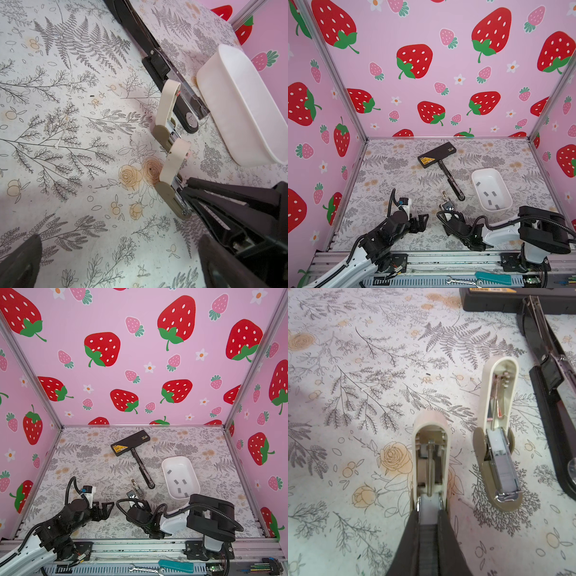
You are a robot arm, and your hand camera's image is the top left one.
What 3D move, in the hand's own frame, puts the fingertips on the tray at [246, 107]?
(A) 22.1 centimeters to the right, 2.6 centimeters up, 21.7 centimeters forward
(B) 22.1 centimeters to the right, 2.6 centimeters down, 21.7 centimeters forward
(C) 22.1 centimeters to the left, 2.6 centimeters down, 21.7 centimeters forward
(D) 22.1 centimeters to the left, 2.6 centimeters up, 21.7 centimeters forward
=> A
